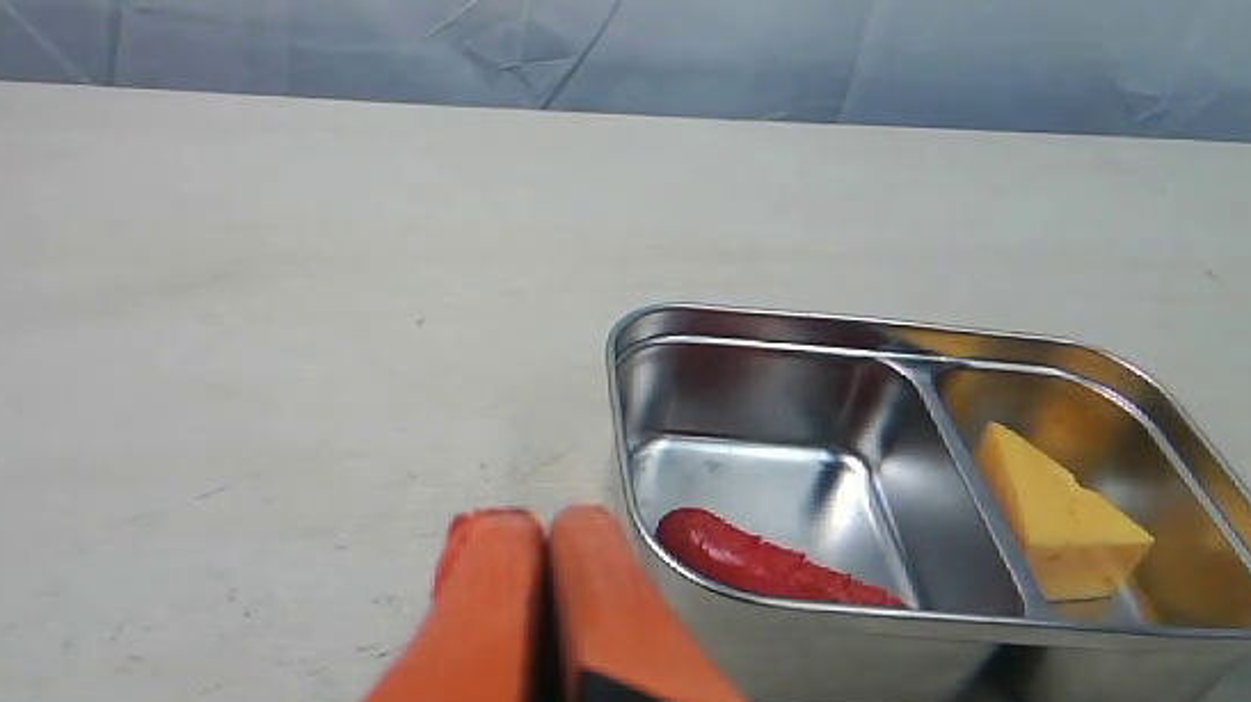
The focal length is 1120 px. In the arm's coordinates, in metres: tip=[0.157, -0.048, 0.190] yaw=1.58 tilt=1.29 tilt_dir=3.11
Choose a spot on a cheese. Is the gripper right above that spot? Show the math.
Cheese: at (1087, 547)
Going straight down, the gripper lands: below the image
Offset right in the image ≈ 0.232 m
Offset up in the image ≈ 0.199 m
Image right, in the arm's axes = (cos(yaw), sin(yaw)) = (cos(1.58), sin(1.58)) = (-0.009, 1.000)
Image up, in the arm's axes = (-sin(yaw), cos(yaw)) = (-1.000, -0.009)
Move = offset right × image right + offset up × image up = 0.232 × (-0.009, 1.000) + 0.199 × (-1.000, -0.009) = (-0.201, 0.230) m
Target = tip + move = (0.157, -0.048) + (-0.201, 0.230) = (-0.044, 0.182) m
Length of the move = √((-0.201)² + 0.230²) = 0.305 m
Lined up (within 0.02 m)? 0.305 ≥ 0.02, so no
